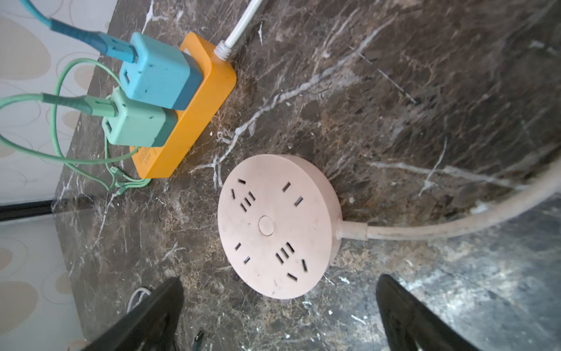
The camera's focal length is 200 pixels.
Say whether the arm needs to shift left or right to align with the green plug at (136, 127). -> left
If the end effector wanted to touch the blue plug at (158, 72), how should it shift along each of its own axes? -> 86 mm to the left, 84 mm up, 96 mm forward
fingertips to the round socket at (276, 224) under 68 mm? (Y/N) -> Y
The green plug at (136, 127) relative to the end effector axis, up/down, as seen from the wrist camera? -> 44 mm up
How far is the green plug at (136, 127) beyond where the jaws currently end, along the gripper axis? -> 106 mm
